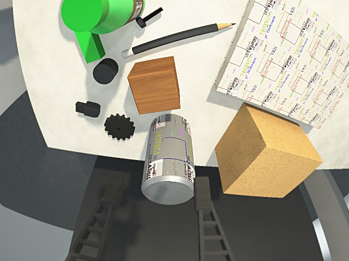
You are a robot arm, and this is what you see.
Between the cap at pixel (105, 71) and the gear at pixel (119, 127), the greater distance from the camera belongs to the gear.
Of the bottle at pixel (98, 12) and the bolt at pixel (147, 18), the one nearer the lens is the bottle.
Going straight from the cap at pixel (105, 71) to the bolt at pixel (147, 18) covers 8 centimeters.
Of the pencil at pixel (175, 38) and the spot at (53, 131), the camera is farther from the spot at (53, 131).
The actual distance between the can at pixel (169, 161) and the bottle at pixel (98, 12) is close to 16 centimeters.
